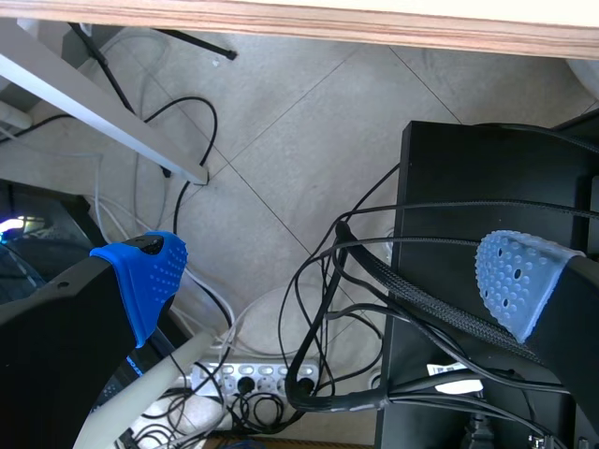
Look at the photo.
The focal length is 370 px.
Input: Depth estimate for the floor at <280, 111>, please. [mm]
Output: About 828 mm.
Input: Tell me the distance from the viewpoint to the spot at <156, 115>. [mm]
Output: Estimated at 841 mm.
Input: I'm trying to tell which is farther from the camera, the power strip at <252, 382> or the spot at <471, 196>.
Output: Looks like the power strip at <252, 382>.
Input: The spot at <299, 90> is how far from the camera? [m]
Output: Looks like 0.827 m.
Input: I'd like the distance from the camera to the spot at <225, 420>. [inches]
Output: Around 31.5 in.
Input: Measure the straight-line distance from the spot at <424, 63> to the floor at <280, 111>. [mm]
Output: About 340 mm, straight-line.
